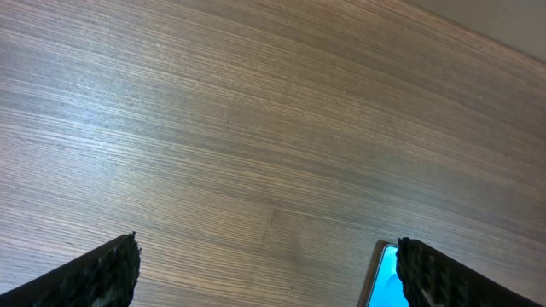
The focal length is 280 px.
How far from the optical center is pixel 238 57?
299 mm

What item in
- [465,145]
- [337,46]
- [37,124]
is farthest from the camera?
[465,145]

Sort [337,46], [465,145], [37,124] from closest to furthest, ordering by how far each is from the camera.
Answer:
[37,124] < [337,46] < [465,145]

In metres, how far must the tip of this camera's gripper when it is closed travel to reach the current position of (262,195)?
0.203

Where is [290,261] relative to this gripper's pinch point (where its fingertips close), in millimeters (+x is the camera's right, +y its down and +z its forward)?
(19, 82, 205)

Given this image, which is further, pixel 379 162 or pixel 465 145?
pixel 465 145

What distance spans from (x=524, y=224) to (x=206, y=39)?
0.459 metres

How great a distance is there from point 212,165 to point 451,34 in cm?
34.1

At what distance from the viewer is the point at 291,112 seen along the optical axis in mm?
307

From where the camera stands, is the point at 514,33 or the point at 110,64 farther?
the point at 514,33

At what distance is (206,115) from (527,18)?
385 mm

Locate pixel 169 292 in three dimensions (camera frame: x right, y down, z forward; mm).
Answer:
(-105, 138, 276)

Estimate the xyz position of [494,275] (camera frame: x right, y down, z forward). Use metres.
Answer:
(0.281, 0.154, 0.348)

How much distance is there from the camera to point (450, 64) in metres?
0.349

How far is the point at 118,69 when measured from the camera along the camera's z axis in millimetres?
276

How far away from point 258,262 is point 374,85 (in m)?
0.242

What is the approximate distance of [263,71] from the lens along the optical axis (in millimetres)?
304

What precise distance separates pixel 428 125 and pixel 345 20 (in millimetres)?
164

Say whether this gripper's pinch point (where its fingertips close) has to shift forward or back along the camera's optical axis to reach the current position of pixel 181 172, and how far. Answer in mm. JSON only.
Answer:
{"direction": "forward", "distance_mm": 188}

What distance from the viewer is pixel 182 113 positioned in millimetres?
286

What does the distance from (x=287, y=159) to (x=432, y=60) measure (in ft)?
0.741

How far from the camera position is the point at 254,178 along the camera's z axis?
0.297 m

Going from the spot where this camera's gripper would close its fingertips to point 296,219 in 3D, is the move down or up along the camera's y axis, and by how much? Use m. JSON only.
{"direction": "down", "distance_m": 0.038}

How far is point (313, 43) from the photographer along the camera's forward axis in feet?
1.036

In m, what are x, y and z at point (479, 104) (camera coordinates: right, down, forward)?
(0.266, -0.065, 0.354)

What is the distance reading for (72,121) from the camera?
0.267 meters

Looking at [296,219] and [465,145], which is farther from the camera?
[465,145]
